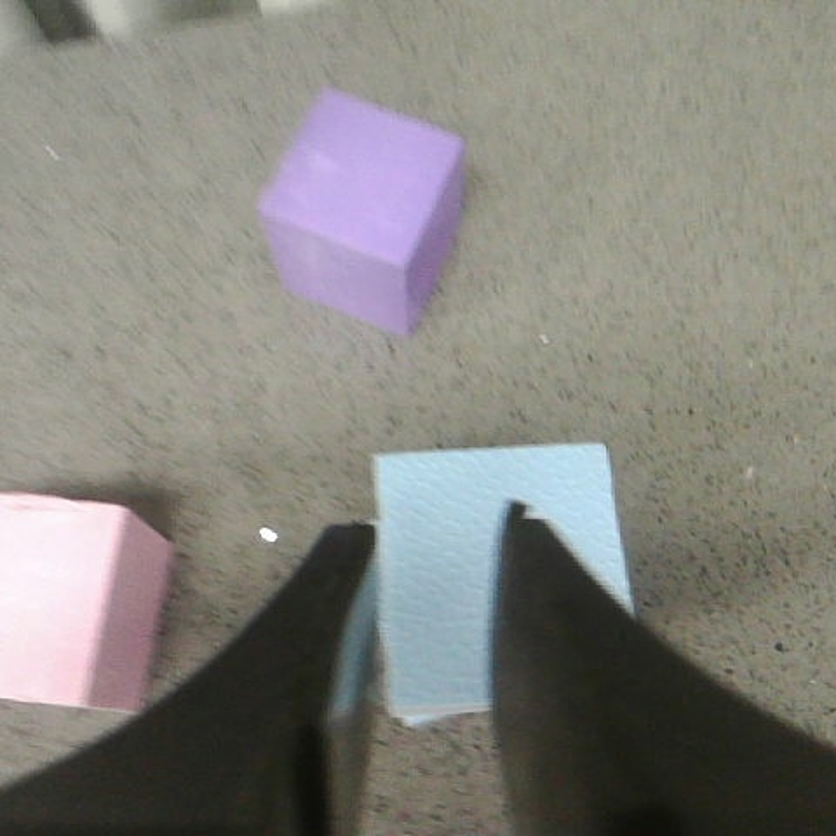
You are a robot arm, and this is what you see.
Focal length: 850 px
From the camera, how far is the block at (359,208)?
About 0.312 m
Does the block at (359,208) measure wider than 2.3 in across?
Yep
